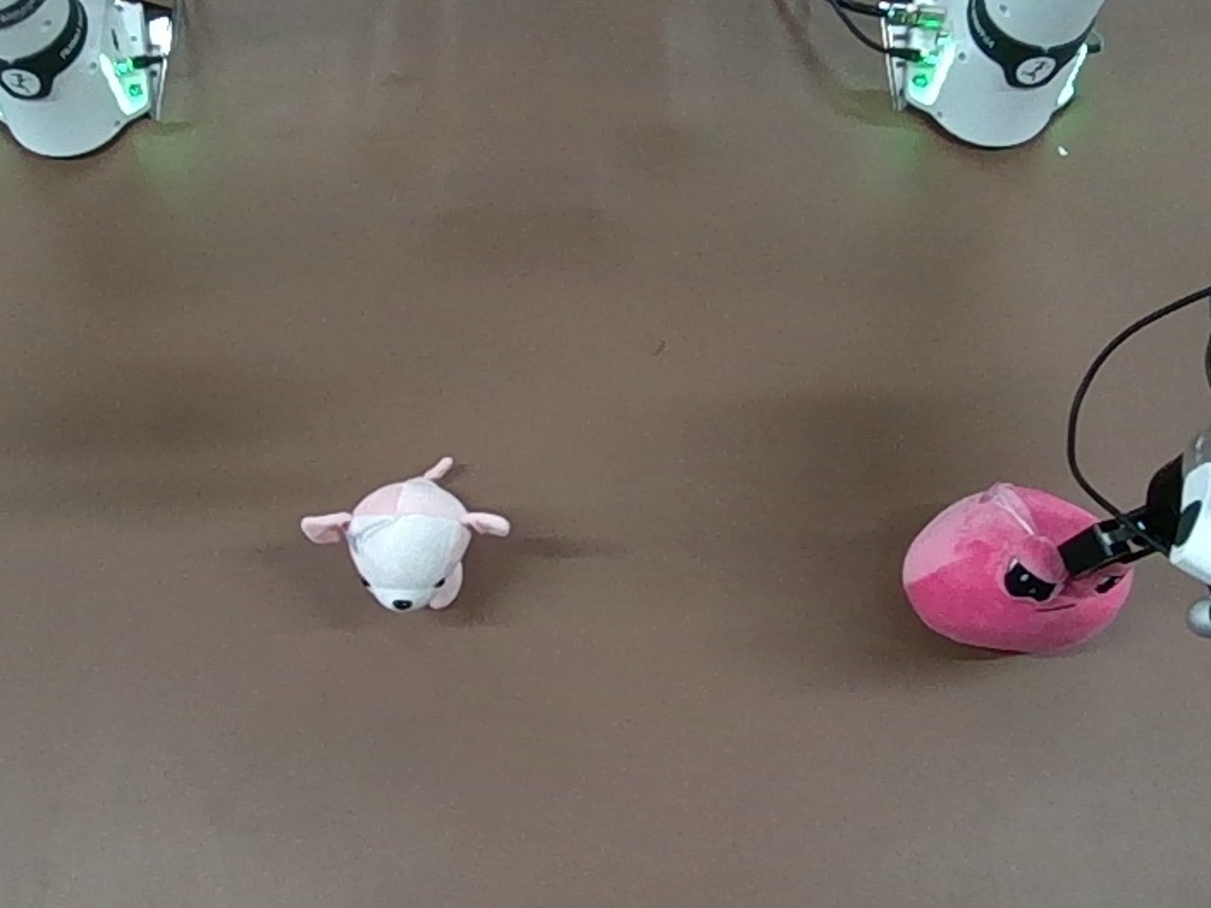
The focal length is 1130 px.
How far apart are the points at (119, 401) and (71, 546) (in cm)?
16.1
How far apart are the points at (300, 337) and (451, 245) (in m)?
0.194
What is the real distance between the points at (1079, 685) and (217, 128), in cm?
108.6
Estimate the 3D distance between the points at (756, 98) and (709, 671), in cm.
67.3
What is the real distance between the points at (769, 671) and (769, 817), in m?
0.134
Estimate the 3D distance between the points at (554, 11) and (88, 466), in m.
0.749
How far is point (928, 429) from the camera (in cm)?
115.4
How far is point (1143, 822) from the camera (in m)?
1.015
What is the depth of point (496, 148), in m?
1.276
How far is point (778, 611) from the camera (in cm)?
109.0
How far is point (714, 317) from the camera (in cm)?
120.7
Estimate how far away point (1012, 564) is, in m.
0.925
